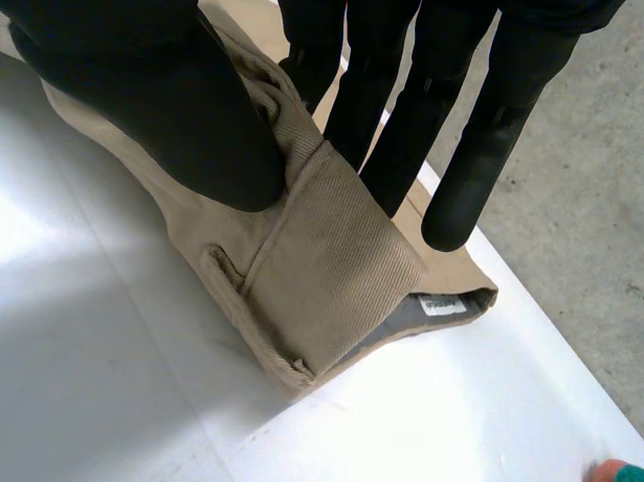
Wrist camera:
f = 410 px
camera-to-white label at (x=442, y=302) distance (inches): 13
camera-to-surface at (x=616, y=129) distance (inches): 20
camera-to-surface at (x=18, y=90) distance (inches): 7
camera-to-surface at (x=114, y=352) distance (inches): 6
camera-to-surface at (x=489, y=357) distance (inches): 14
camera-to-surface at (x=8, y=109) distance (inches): 7
